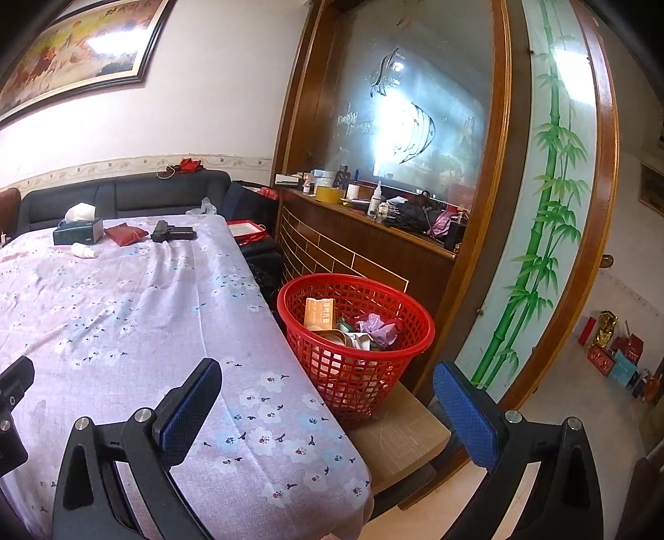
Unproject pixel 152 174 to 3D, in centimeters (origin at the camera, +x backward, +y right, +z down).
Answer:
(-129.4, -117.6, -75.4)

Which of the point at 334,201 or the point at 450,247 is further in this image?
the point at 334,201

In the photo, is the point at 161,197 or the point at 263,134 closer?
the point at 161,197

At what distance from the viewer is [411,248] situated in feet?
1.996

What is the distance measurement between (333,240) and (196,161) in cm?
134.3

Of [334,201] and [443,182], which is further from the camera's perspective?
[334,201]

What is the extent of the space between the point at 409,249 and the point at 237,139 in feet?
5.468

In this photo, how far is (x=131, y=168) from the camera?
1.284 m

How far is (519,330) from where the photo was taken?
493mm

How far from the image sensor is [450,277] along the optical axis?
529 millimetres

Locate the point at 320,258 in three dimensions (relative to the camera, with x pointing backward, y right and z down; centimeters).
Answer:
(-94.4, -2.5, -10.5)

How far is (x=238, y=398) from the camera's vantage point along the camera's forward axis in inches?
8.00

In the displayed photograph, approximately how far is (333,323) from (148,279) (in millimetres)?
319

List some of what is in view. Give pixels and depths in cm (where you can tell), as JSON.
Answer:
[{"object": "wooden counter", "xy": [365, 233], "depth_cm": 72.6}, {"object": "red mesh basket", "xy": [357, 341]}]

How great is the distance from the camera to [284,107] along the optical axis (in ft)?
4.712

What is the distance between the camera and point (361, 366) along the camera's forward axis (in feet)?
0.857

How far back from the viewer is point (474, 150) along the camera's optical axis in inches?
21.67

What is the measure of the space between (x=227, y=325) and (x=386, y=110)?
97.2cm
